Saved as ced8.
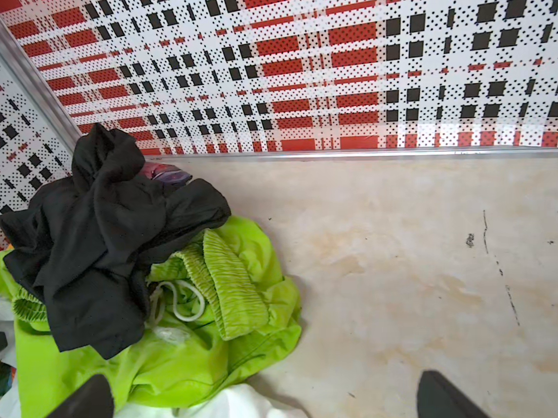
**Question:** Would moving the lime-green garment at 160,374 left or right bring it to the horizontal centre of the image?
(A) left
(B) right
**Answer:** B

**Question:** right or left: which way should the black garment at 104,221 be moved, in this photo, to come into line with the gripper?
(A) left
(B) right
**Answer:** B

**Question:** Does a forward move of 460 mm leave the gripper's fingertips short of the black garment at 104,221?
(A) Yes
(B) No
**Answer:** B

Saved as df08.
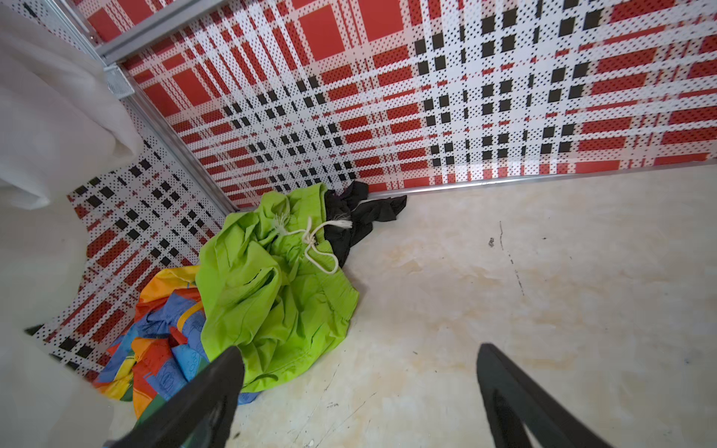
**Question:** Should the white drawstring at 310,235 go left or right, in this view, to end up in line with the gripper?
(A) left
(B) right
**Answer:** B

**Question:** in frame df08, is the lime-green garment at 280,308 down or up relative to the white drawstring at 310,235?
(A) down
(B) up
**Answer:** A

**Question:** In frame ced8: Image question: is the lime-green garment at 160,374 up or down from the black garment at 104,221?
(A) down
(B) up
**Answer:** A

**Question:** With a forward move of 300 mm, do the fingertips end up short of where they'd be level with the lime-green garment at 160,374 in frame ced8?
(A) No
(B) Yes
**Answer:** A

